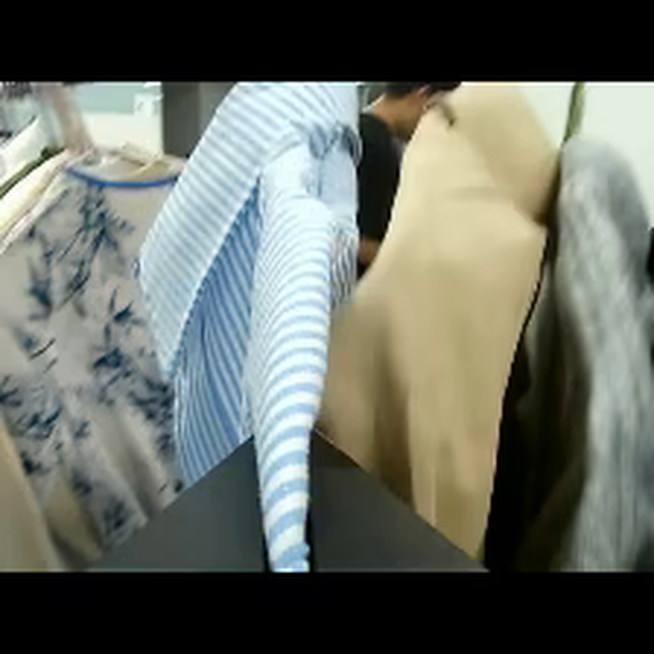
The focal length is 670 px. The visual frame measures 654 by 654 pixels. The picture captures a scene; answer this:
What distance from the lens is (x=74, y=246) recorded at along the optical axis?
0.638 metres

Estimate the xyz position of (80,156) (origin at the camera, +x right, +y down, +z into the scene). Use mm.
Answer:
(-206, -209, 676)

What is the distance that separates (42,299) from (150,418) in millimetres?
153

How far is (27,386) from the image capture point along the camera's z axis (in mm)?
577

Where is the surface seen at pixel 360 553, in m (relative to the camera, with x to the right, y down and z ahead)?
(0.012, 0.029, 0.102)

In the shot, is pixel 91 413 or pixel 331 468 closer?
pixel 331 468

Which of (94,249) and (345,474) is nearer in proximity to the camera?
(345,474)

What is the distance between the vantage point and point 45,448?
0.577 meters

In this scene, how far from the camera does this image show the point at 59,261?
0.624m

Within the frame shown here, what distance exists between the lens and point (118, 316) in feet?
2.156

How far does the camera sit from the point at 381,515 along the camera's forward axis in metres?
0.113

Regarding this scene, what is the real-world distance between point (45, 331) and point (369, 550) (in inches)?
21.61

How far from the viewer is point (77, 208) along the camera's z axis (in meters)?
0.645

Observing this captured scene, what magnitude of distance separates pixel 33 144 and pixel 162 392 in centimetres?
29.0

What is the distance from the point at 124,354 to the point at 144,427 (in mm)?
75

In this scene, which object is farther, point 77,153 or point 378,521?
point 77,153

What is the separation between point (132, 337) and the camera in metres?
0.665

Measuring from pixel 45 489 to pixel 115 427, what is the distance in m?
0.091

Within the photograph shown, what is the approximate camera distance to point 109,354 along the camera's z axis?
643 mm

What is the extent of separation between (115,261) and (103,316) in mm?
61

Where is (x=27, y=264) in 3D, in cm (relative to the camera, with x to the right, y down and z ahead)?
(-23.0, -8.9, 60.1)
